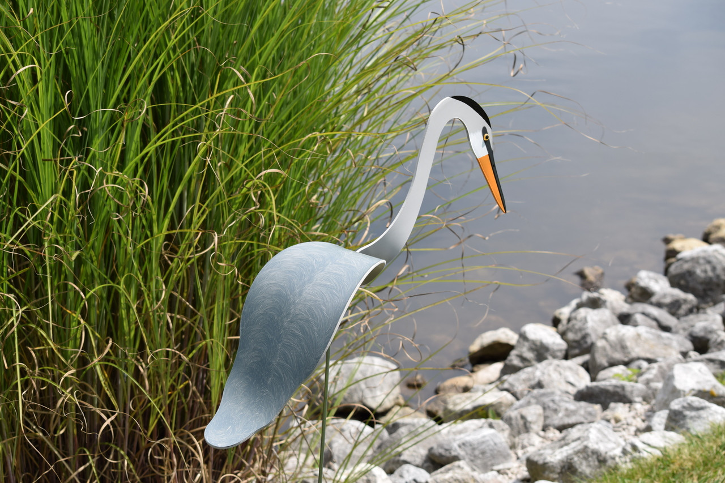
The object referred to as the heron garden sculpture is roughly 0.7 m long.
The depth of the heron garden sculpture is 1.5 m.
